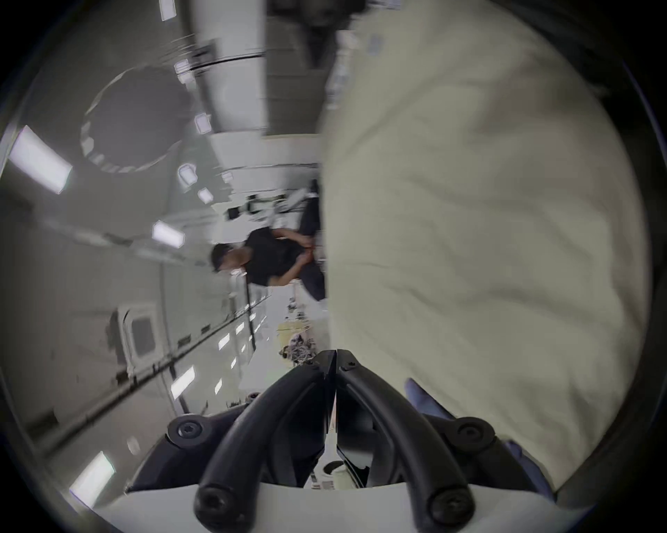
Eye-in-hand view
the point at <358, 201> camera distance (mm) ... 500
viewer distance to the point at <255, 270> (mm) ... 1512
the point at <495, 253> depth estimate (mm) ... 147
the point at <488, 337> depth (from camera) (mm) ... 155
